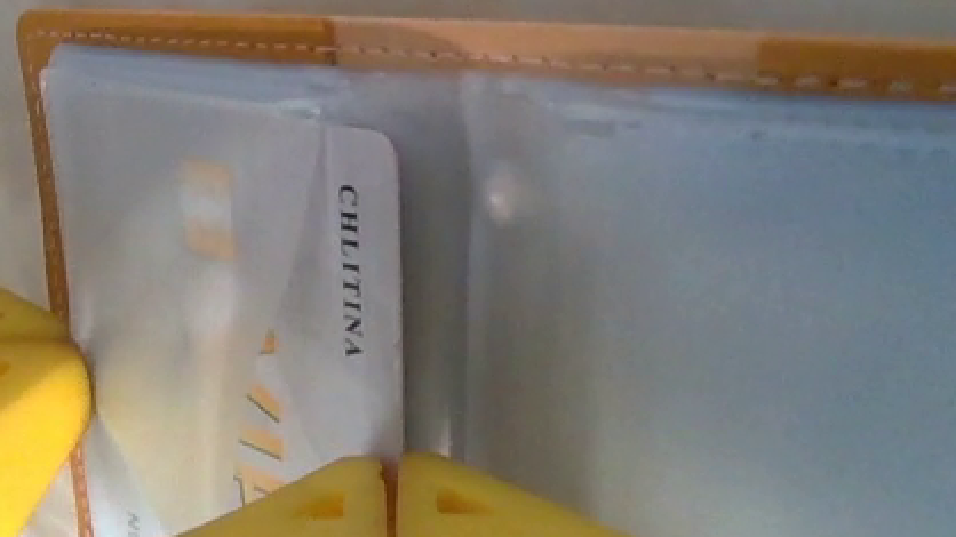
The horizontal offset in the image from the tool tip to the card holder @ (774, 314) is 0.034 metres to the right.
